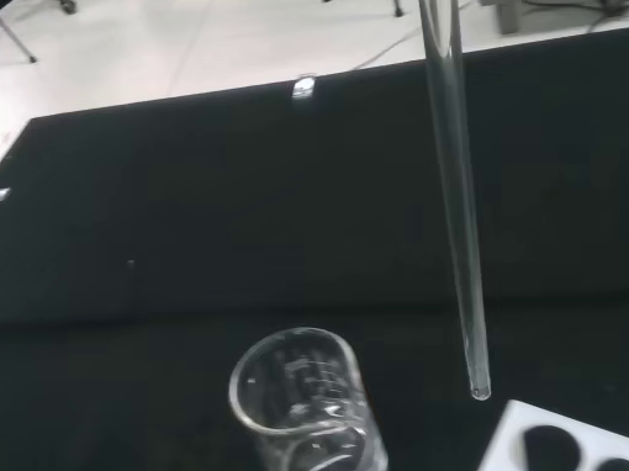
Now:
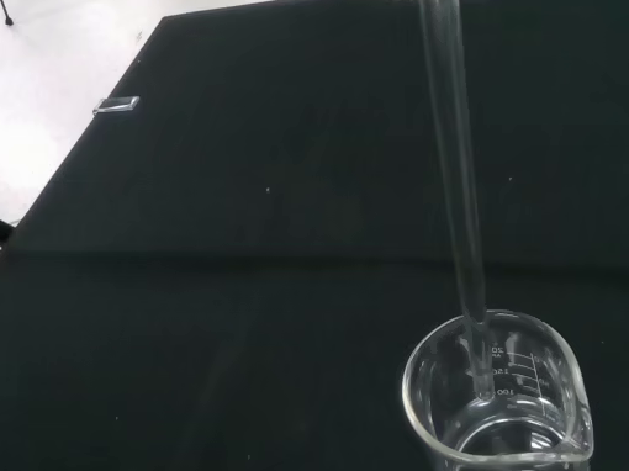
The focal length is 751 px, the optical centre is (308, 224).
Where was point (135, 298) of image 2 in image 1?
[8, 364]
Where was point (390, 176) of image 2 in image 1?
[235, 245]
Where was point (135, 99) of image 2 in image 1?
[5, 190]
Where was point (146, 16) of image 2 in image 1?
[12, 119]
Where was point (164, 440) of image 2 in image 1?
out of view
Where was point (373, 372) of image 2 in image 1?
[220, 403]
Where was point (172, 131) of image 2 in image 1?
[41, 217]
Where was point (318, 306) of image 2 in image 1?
[175, 354]
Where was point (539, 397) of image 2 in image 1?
[342, 398]
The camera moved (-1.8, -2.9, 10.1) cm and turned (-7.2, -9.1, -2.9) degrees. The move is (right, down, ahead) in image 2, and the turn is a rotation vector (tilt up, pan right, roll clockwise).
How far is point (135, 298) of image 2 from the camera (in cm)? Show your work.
In image 1: (8, 364)
Lens distortion: small
Corrected for the turn = (8, 364) rotated by (7.2, 9.1, 2.9) degrees = (138, 252)
Disparity in y = 252 - 298 = -46 px
Pixels from centre = 252 - 224 = 28 px
Depth = (focal length * move down - pixels from centre * move ahead) / disparity = (751 * (-2.9) - 28 * 10.1) / (-46) = (-2177.9 - 282.8) / (-46) = -2460.7 / (-46) = 53.5 cm
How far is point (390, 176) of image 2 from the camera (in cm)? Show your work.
In image 1: (235, 245)
Lens distortion: small
Corrected for the turn = (235, 245) rotated by (7.2, 9.1, 2.9) degrees = (356, 150)
Disparity in x = 356 - 390 = -34 px
Pixels from centre = 356 - 308 = 48 px
Depth = (focal length * move right - pixels from centre * move ahead) / disparity = (751 * (-1.8) - 48 * 10.1) / (-34) = (-1351.8 - 484.8) / (-34) = -1836.6 / (-34) = 54.0 cm
